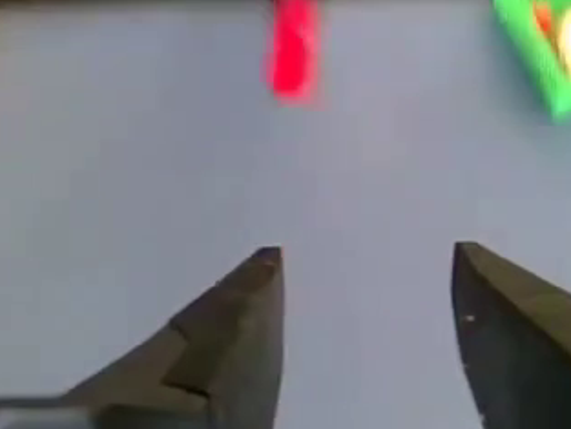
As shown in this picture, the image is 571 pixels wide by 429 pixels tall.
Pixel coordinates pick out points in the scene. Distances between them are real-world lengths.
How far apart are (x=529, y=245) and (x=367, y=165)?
12.4 cm

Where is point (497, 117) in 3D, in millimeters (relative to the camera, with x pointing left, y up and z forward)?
(-162, 74, 444)

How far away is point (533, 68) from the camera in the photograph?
1.485ft

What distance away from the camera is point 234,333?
0.073 metres

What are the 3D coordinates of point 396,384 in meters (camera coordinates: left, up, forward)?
(-0.064, -0.096, 0.342)

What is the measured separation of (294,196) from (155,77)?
17.3cm

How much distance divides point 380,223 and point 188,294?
135 millimetres

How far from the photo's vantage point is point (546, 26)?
0.463m

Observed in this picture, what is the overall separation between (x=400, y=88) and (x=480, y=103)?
0.064 metres

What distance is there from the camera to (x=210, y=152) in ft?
1.467

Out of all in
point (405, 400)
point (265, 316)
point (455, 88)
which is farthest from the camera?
point (455, 88)

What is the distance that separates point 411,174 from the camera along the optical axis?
0.421 meters

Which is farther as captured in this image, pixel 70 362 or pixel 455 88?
pixel 455 88

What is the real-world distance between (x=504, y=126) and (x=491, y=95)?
0.106 ft

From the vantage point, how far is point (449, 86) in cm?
46.5

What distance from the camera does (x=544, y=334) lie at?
71 millimetres

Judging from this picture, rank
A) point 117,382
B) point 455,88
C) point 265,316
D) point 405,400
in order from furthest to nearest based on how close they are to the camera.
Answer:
point 455,88 → point 405,400 → point 265,316 → point 117,382

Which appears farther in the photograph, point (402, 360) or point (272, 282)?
point (402, 360)

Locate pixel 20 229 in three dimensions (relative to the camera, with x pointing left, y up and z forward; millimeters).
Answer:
(186, -10, 424)

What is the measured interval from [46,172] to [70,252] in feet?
0.256

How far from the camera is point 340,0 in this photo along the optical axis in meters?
0.533

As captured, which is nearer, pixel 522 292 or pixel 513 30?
pixel 522 292

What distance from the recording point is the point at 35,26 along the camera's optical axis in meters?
0.549
